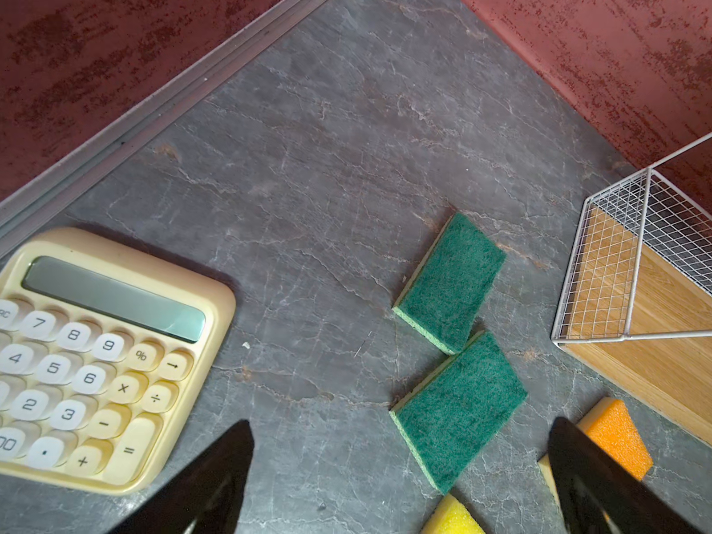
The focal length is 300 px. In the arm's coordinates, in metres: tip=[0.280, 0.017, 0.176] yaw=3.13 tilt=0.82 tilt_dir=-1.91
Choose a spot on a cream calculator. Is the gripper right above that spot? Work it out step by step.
Cream calculator: at (102, 325)
Spot straight below the gripper: (329, 392)
Offset right in the picture ~ -0.148 m
Offset up in the picture ~ 0.043 m
Picture right, in the arm's axes = (cos(yaw), sin(yaw)) = (cos(3.13), sin(3.13)) = (-1.000, 0.012)
Picture up, in the arm's axes = (-sin(yaw), cos(yaw)) = (-0.012, -1.000)
Move = offset right * picture right + offset up * picture up = -0.148 * (-1.000, 0.012) + 0.043 * (-0.012, -1.000) = (0.147, -0.045) m
Target = tip + move = (0.280, 0.017) + (0.147, -0.045) = (0.427, -0.028) m
Distance to move = sqrt(0.147**2 + (-0.045)**2) = 0.154 m
Lined up (within 0.02 m)? 0.154 >= 0.02, so no
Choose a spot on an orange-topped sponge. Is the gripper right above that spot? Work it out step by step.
Orange-topped sponge: at (606, 425)
Spot straight below the gripper: (329, 392)
Offset right in the picture ~ 0.276 m
Offset up in the picture ~ -0.036 m
Picture right, in the arm's axes = (cos(yaw), sin(yaw)) = (cos(3.13), sin(3.13)) = (-1.000, 0.012)
Picture up, in the arm's axes = (-sin(yaw), cos(yaw)) = (-0.012, -1.000)
Move = offset right * picture right + offset up * picture up = 0.276 * (-1.000, 0.012) + (-0.036) * (-0.012, -1.000) = (-0.276, 0.039) m
Target = tip + move = (0.280, 0.017) + (-0.276, 0.039) = (0.004, 0.056) m
Distance to move = sqrt((-0.276)**2 + 0.039**2) = 0.279 m
Lined up (within 0.02 m)? 0.279 >= 0.02, so no
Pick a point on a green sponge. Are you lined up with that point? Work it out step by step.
Green sponge: at (461, 405)
Spot straight below the gripper: (329, 392)
Offset right in the picture ~ 0.112 m
Offset up in the picture ~ -0.012 m
Picture right, in the arm's axes = (cos(yaw), sin(yaw)) = (cos(3.13), sin(3.13)) = (-1.000, 0.012)
Picture up, in the arm's axes = (-sin(yaw), cos(yaw)) = (-0.012, -1.000)
Move = offset right * picture right + offset up * picture up = 0.112 * (-1.000, 0.012) + (-0.012) * (-0.012, -1.000) = (-0.112, 0.013) m
Target = tip + move = (0.280, 0.017) + (-0.112, 0.013) = (0.168, 0.030) m
Distance to move = sqrt((-0.112)**2 + 0.013**2) = 0.113 m
Lined up (within 0.02 m)? 0.113 >= 0.02, so no
